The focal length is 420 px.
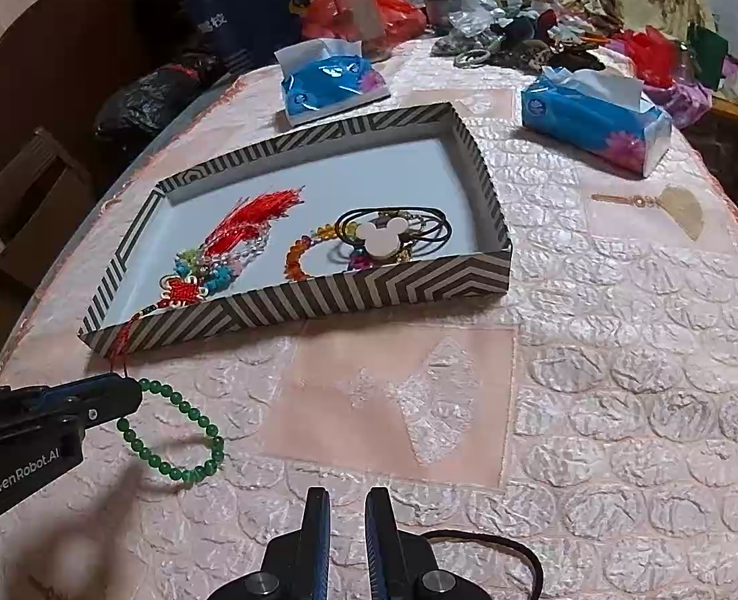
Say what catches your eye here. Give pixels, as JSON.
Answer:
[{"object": "green bead bracelet", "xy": [173, 430]}]

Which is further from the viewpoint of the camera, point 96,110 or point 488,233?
point 96,110

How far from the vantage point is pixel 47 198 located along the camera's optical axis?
2.469ft

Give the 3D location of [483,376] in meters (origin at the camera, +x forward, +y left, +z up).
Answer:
(0.218, -0.062, -0.040)

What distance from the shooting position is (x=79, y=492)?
225 mm

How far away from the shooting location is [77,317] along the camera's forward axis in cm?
36.6

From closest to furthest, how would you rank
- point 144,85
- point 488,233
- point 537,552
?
point 537,552, point 488,233, point 144,85

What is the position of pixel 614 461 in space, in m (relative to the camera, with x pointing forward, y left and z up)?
(0.170, -0.125, -0.072)

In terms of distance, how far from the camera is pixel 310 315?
0.269 metres

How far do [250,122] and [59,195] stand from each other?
0.596m

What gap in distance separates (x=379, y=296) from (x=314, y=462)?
0.106 metres

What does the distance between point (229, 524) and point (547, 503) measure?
6.55 inches

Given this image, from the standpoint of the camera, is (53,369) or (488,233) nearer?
(488,233)

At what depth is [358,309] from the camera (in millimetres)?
264

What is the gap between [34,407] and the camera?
0.141 metres

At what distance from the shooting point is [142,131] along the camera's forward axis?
0.799m

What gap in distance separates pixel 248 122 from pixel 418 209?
0.394 meters

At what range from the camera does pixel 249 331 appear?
0.279 metres
